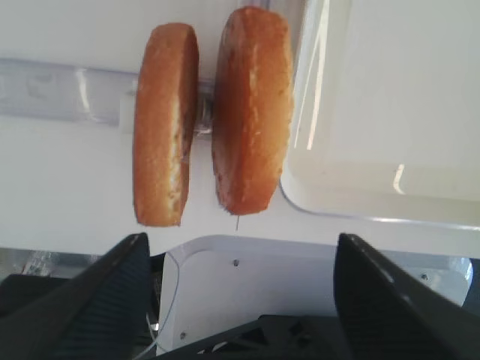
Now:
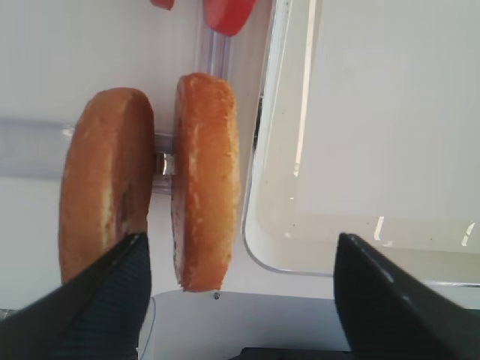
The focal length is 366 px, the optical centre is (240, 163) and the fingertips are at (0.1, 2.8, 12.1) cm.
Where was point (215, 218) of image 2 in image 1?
[271, 131]
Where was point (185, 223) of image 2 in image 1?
[241, 140]
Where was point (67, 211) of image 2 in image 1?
[143, 121]
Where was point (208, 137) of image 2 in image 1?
[266, 56]
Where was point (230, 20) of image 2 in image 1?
out of view
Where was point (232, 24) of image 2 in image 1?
out of view
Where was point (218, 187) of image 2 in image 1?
[275, 102]
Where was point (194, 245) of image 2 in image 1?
[251, 157]
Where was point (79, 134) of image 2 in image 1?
[150, 54]
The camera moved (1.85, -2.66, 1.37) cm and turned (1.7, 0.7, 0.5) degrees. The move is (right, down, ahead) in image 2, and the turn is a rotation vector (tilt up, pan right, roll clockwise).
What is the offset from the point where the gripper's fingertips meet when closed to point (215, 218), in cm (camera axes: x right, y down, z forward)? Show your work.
Match in image 1: (271, 131)
Lens distortion: small
Corrected for the turn = (271, 131) rotated by (-1.7, -0.7, -0.5) degrees = (266, 142)
Shift in y = 142 − 218 = -76 px
Pixels from centre = 142 − 163 = -21 px
Depth = (focal length × move down − pixels from centre × move ahead) / shift = (366 × (-2.66) − (-21) × 1.37) / (-76) = (-973.56 − (-28.77)) / (-76) = -944.79 / (-76) = 12.4 cm
Right of the camera = (x − centre x) × depth / focal length = (215 − 240) × 12.4 / 366 = -0.8 cm
Down from the camera = (y − centre y) × depth / focal length = (218 − 163) × 12.4 / 366 = 1.9 cm
From the fingertips = (right, down, depth) − fingertips = (-0.8, 1.9, 12.4) − (0.1, 2.8, 12.1) = (-0.9, -0.9, 0.3) cm
Between the fingers? maybe
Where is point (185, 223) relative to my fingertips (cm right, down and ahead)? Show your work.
Match in image 1: (241, 140)
Lens distortion: small
Corrected for the turn = (241, 140) rotated by (-1.7, -0.7, -0.5) degrees = (236, 151)
Shift in y = 151 − 223 = -72 px
Pixels from centre = 151 − 163 = -12 px
Depth = (focal length × move down − pixels from centre × move ahead) / shift = (366 × (-2.66) − (-12) × 1.37) / (-72) = (-973.56 − (-16.44)) / (-72) = -957.12 / (-72) = 13.3 cm
Right of the camera = (x − centre x) × depth / focal length = (185 − 240) × 13.3 / 366 = -2.0 cm
Down from the camera = (y − centre y) × depth / focal length = (223 − 163) × 13.3 / 366 = 2.2 cm
From the fingertips = (right, down, depth) − fingertips = (-2.0, 2.2, 13.3) − (0.1, 2.8, 12.1) = (-2.1, -0.6, 1.2) cm
Between the fingers? maybe
